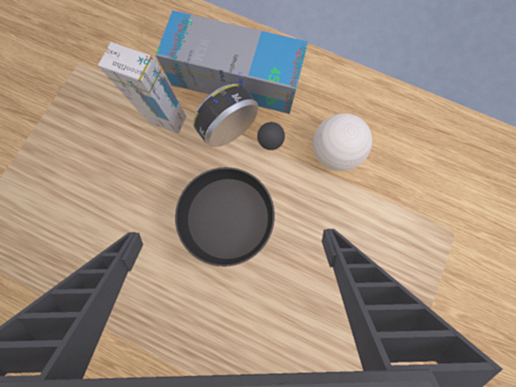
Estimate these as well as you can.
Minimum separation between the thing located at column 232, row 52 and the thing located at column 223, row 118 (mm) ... 7 mm
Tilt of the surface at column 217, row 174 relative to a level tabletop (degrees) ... 83 degrees
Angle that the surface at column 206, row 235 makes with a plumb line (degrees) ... 90 degrees
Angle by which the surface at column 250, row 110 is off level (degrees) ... 90 degrees
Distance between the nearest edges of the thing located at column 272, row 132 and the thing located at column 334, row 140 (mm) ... 38 mm
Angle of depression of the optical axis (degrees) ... 79 degrees
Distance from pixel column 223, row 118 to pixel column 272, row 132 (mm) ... 73 mm
